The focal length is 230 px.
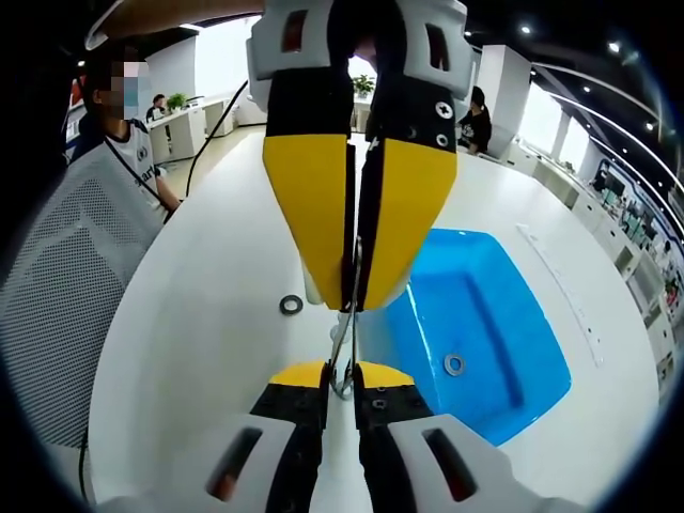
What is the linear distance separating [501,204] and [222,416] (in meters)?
0.538

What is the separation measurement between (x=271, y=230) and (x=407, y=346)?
187 millimetres

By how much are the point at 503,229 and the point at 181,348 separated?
44.9 centimetres

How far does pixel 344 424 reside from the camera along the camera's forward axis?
0.380ft

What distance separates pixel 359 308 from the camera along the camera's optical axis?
0.213 feet

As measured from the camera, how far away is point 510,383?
0.132 metres

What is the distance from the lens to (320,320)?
0.171m

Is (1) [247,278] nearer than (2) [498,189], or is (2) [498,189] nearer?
(1) [247,278]

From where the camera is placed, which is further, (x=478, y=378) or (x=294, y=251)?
(x=294, y=251)

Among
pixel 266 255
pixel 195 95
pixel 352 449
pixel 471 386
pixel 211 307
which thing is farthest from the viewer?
pixel 195 95

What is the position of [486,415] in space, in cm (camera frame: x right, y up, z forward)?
(10.7, -11.6, 11.5)

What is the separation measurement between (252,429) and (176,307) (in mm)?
162

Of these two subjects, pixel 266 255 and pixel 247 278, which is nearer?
pixel 247 278

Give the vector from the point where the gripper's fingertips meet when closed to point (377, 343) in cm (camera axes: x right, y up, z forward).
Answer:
(2.1, 0.0, 3.5)

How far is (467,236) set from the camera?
18.8 centimetres

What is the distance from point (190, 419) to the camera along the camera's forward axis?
97mm

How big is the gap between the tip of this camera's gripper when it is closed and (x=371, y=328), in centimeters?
4.8

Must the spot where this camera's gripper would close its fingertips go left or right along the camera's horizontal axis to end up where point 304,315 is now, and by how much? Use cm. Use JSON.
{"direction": "left", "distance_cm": 3.6}

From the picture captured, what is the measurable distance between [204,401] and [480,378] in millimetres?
205

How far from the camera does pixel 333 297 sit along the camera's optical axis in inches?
2.42

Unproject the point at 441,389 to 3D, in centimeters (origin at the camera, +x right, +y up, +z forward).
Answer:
(7.0, -9.2, 13.3)

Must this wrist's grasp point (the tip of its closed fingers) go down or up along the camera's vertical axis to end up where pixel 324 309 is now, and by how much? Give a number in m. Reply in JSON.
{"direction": "up", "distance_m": 0.023}

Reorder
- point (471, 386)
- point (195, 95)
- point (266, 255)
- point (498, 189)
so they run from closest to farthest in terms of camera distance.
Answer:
1. point (471, 386)
2. point (266, 255)
3. point (498, 189)
4. point (195, 95)

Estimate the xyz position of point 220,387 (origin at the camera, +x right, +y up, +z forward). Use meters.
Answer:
(-0.085, -0.087, 0.121)

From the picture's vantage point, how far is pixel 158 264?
0.187 metres

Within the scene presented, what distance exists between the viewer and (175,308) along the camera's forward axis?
15.7 centimetres

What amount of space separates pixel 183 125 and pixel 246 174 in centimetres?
313.7
